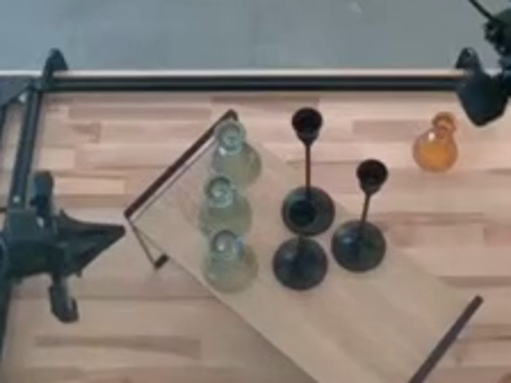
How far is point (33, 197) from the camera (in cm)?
88.4
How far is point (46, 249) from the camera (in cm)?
88.1
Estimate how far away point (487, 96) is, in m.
0.889
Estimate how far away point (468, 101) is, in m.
0.893
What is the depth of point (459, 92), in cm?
89.9
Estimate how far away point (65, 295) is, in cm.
83.3
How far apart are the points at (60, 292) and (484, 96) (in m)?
0.555
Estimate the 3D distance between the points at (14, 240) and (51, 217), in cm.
9.5
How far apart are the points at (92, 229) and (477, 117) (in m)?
0.491
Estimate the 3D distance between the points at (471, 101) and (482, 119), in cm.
2.6
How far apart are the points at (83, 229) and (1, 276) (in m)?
0.109
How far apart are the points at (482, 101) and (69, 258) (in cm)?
52.9
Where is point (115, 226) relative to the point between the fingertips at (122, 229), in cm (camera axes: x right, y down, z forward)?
-0.7, -0.3, -0.6
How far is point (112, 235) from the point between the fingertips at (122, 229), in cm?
1.6
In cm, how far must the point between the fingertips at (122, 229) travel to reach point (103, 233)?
2.4
